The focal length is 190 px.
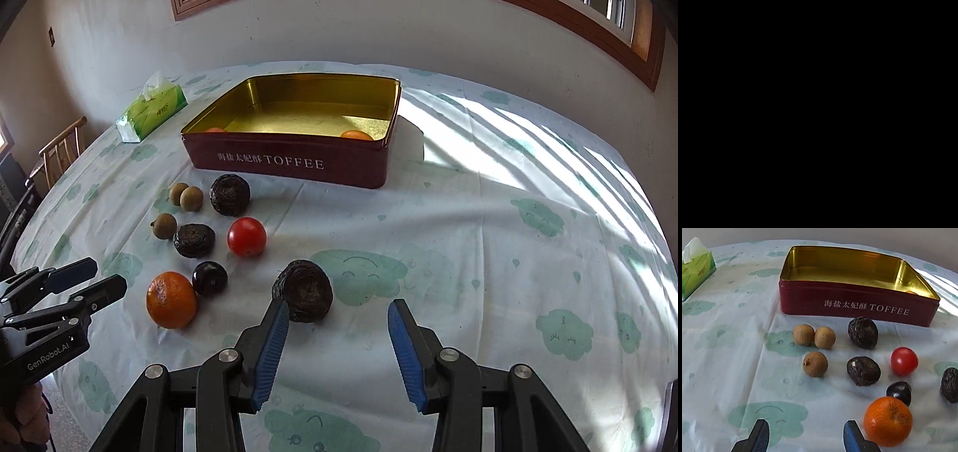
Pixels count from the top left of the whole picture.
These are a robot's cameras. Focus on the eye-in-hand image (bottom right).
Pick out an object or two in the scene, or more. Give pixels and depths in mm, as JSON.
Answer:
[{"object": "orange", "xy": [888, 421], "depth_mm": 126}, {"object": "red tomato", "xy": [903, 360], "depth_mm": 181}, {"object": "green tissue pack", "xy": [683, 274], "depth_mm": 279}, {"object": "red TOFFEE tin", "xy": [854, 306], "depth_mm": 250}]

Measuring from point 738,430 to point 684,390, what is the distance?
3.28 inches

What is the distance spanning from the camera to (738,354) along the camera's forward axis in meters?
0.200

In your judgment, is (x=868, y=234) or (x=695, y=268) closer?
(x=695, y=268)

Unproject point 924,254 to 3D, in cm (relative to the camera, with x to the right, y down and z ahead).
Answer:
(42.8, -37.0, 64.1)

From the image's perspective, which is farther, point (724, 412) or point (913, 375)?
point (913, 375)

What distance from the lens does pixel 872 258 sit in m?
0.370

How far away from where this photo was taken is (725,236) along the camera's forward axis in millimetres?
640

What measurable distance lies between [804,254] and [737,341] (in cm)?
24.2

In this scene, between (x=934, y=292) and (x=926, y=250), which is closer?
(x=934, y=292)

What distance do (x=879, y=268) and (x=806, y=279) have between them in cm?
16.6

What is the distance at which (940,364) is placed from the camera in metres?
0.214

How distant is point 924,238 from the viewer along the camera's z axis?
593mm

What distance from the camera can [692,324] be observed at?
0.784ft

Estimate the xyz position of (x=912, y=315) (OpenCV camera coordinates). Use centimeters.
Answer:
(13.6, -4.1, 25.5)

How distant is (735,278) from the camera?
344 mm

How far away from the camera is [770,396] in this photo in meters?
0.165

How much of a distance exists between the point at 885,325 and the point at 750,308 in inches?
7.69
